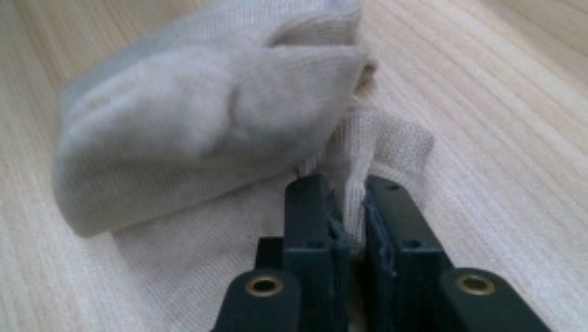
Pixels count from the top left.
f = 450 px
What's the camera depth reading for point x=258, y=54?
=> 3.5 inches
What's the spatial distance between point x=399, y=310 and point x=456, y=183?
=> 2.3 inches
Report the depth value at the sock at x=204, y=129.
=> 3.2 inches
